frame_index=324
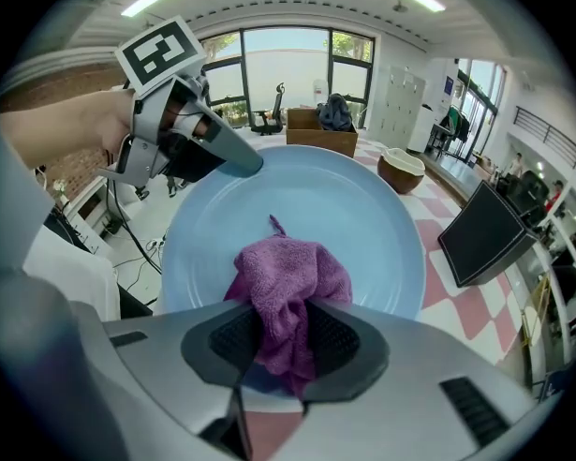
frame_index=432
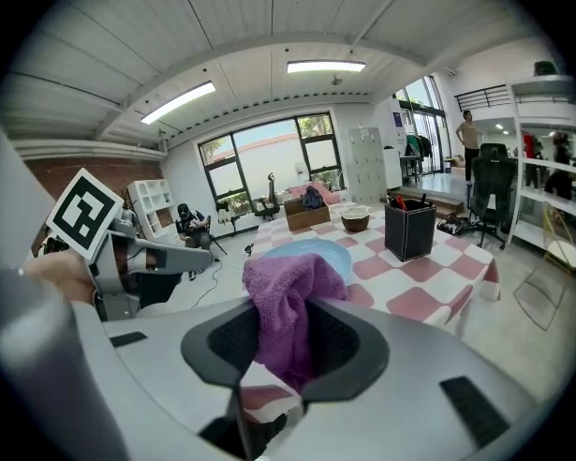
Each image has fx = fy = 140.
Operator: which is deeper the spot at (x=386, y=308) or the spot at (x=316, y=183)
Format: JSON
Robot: {"result": "spot at (x=316, y=183)"}
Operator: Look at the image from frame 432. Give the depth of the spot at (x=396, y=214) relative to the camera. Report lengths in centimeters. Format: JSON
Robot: {"result_cm": 26.0}
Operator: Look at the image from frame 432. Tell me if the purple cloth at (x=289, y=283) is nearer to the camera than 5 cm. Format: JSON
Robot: {"result": false}
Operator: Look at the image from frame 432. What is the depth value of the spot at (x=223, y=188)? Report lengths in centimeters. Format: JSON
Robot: {"result_cm": 336.2}
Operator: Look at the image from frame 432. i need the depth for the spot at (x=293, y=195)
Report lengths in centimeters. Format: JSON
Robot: {"result_cm": 234.1}
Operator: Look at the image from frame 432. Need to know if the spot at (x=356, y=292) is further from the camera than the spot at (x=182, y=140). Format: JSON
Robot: {"result": false}
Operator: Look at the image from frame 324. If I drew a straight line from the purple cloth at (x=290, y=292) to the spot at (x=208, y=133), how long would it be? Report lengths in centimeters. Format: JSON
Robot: {"result_cm": 15.2}
